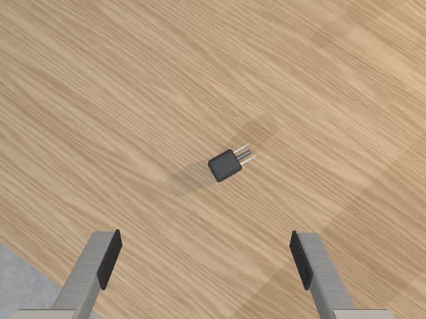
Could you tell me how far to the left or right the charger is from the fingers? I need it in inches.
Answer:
right by 0.7
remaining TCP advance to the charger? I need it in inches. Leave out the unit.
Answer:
4.1
